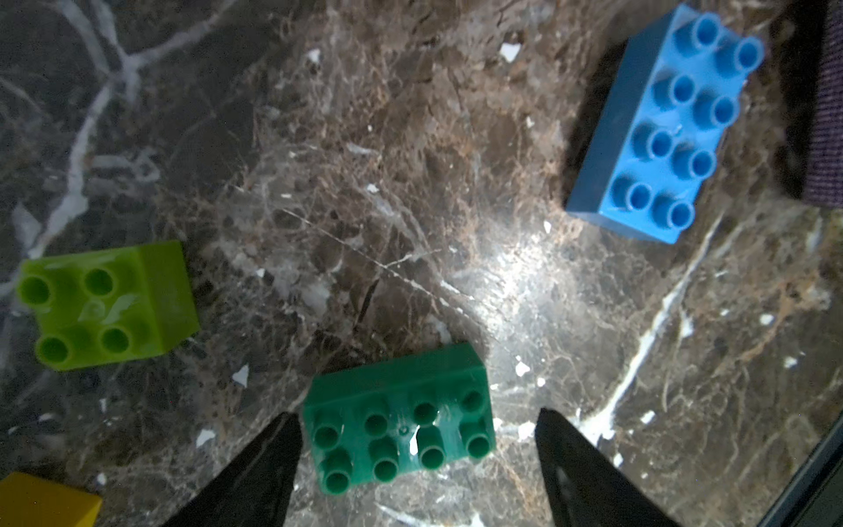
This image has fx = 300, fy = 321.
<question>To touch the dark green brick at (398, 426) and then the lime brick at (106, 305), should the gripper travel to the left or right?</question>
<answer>left</answer>
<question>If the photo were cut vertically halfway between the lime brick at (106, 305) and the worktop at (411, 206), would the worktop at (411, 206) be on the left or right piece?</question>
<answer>right</answer>
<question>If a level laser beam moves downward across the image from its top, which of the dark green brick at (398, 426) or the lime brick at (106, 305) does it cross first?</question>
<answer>the lime brick</answer>
